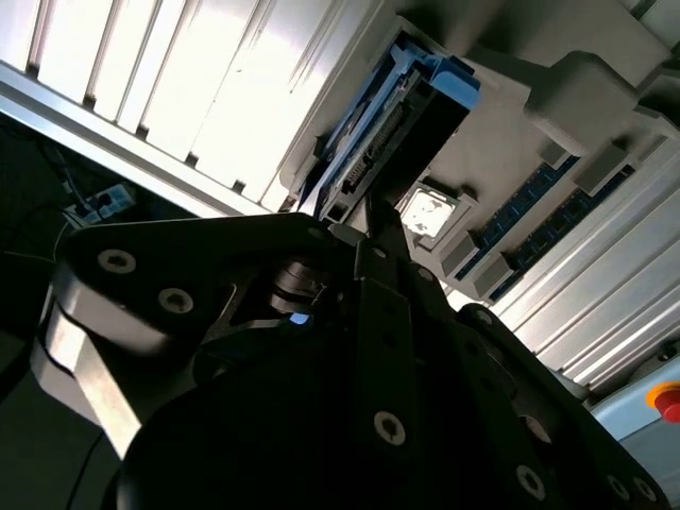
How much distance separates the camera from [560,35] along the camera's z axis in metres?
0.265

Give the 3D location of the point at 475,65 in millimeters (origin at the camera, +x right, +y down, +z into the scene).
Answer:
(84, -115, 257)

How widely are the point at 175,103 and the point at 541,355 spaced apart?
1.289ft

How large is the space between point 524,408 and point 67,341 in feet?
0.328

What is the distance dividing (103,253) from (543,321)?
396 millimetres

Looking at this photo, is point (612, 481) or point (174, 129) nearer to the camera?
point (612, 481)

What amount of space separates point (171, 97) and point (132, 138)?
46mm

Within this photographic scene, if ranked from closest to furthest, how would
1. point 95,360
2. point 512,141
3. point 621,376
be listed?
1. point 95,360
2. point 512,141
3. point 621,376

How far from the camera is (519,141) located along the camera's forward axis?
0.300 meters

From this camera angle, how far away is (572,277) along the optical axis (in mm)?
363

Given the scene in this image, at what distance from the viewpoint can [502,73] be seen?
0.661 ft

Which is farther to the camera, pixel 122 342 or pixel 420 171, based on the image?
pixel 420 171

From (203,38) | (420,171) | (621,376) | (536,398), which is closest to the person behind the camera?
(536,398)

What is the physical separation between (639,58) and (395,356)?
302 mm

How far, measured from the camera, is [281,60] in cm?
28.2

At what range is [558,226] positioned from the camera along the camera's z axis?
0.312 m

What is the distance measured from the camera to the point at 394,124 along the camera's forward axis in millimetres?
150

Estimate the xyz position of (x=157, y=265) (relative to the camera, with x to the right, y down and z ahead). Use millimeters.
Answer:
(-34, 2, 79)

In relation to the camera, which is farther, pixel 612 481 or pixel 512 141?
pixel 512 141

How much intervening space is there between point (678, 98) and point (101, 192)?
4.297 feet

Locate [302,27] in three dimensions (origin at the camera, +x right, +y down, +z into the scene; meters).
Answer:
(-0.024, -0.147, 0.271)

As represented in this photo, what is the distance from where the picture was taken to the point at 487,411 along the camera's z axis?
0.077m

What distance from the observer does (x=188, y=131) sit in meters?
0.308
